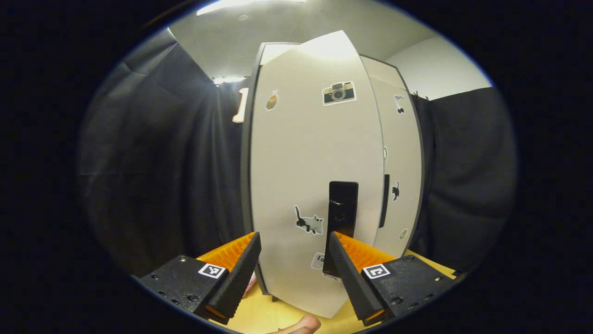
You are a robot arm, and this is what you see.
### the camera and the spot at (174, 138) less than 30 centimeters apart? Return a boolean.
false

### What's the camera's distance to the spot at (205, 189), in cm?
75.0 centimeters

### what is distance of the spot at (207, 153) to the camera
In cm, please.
79.7 centimeters

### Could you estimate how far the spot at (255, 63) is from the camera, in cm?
31.0 centimeters

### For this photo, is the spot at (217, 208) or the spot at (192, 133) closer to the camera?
the spot at (192, 133)

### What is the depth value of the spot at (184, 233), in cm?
49.4 centimeters

